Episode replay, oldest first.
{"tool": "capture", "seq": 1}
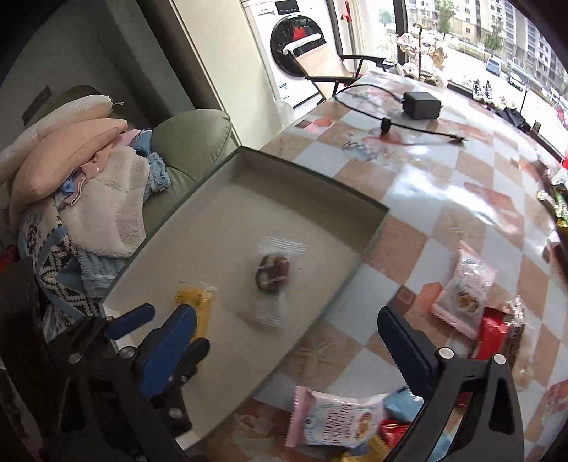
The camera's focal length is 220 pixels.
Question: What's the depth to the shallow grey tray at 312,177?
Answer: about 0.220 m

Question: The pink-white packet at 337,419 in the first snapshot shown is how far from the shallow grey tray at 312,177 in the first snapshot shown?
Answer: about 0.222 m

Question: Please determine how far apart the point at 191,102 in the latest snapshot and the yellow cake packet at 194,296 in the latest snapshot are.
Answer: about 0.919 m

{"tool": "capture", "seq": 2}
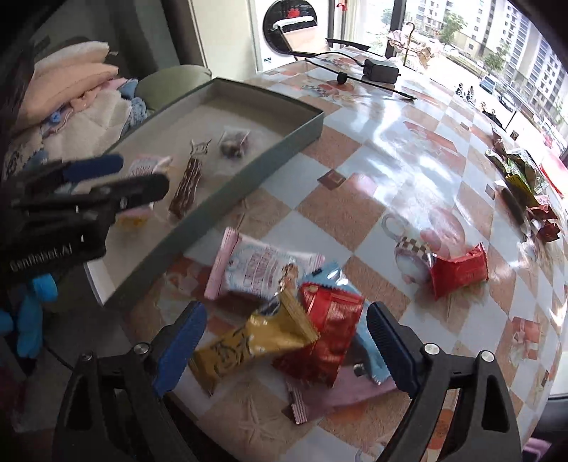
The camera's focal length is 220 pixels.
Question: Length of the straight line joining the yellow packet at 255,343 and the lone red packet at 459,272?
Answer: about 0.174 m

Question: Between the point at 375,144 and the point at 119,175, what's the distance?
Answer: about 0.336 m

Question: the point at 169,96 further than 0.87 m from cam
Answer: no

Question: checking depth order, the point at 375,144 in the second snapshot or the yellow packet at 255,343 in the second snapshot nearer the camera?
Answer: the yellow packet at 255,343 in the second snapshot

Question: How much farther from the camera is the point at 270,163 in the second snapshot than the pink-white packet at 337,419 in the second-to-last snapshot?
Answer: 0.077 m

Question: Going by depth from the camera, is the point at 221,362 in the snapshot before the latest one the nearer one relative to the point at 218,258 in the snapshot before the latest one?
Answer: yes

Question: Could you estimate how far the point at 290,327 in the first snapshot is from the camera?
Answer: about 0.178 m

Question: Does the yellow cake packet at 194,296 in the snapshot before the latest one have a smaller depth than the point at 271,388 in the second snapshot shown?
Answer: no

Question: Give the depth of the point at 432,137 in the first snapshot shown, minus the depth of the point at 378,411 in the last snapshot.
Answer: 0.134 m

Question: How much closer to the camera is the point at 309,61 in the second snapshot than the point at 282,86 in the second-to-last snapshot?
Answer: 0.828 m

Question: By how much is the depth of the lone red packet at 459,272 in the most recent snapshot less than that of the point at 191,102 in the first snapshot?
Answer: 0.601 m

